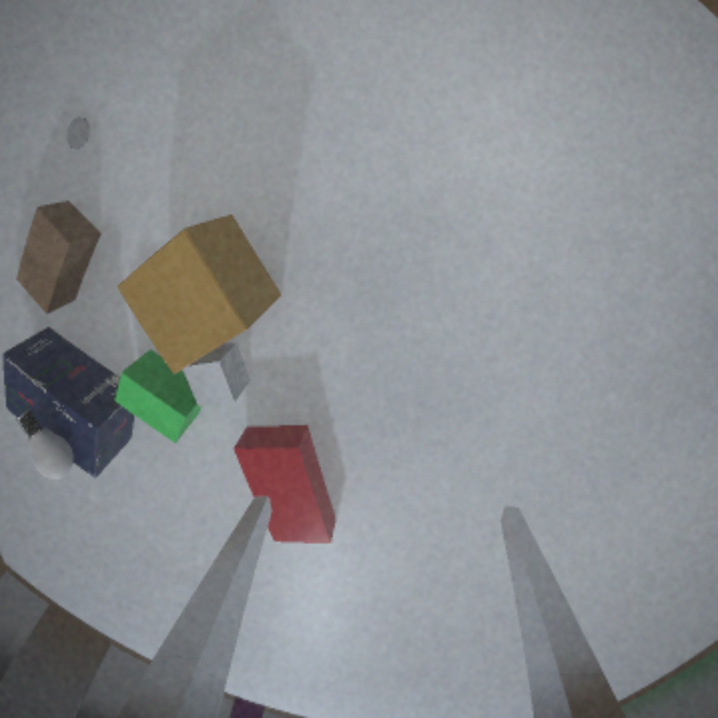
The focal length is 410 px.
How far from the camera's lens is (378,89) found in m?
0.18

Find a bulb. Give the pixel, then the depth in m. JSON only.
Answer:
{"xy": [47, 448], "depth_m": 0.227}

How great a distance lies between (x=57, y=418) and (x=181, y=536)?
0.606 ft

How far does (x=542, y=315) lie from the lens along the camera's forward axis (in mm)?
226

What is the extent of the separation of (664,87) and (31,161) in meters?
0.44

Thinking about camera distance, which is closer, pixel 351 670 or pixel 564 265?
pixel 564 265

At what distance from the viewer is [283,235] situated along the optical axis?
0.23m

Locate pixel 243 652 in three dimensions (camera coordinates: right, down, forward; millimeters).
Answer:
(-177, 437, 490)

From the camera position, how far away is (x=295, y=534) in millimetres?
295

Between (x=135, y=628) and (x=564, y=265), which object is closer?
(x=564, y=265)

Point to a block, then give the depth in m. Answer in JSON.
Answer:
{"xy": [157, 396], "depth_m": 0.243}

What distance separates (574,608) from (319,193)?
482 millimetres

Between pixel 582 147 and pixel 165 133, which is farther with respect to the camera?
pixel 165 133

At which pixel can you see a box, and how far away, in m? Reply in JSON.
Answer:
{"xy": [57, 255], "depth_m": 0.213}

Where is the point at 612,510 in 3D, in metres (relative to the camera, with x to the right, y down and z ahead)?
(0.211, 0.136, 0.290)

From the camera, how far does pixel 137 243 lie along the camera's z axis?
0.24 metres

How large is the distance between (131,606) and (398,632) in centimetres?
40.3

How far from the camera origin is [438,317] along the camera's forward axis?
235mm

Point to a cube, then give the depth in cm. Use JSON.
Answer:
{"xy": [199, 291], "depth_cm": 18.5}

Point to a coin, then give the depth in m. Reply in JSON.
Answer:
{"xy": [79, 133], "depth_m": 0.206}

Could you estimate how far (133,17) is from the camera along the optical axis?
0.560 ft

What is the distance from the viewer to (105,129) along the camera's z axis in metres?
0.21
